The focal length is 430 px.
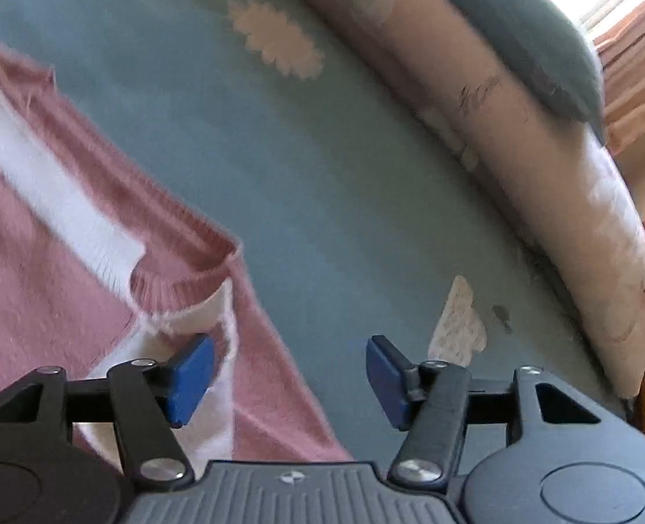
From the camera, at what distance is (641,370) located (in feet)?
2.05

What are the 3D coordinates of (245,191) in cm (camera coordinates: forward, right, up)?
(30.9, -5.5, 5.1)

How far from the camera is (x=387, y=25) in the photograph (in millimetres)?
541

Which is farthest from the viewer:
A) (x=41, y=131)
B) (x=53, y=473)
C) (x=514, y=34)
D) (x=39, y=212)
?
(x=514, y=34)

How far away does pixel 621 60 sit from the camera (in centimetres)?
148.7

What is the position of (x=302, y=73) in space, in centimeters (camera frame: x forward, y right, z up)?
(46.4, -2.1, 21.5)

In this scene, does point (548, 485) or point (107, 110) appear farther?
point (107, 110)

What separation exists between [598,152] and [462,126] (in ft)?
0.92

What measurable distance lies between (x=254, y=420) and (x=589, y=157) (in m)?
0.65

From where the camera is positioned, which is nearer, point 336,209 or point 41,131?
point 41,131

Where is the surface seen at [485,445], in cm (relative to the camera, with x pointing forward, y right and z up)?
(32.3, 13.7, -15.2)

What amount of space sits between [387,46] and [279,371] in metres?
0.51

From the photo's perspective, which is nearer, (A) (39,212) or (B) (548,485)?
(B) (548,485)

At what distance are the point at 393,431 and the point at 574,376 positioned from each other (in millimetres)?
423

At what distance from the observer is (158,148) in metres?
0.28

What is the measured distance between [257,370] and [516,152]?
19.79 inches

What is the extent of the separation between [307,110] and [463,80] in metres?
0.26

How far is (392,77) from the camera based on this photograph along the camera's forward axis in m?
0.60

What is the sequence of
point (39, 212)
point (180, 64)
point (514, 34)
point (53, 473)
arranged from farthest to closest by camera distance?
point (514, 34), point (180, 64), point (39, 212), point (53, 473)

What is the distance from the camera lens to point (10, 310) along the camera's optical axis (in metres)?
0.15

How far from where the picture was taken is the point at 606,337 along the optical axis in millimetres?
605

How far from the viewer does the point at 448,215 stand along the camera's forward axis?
0.51 m

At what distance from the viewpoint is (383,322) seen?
0.33 metres
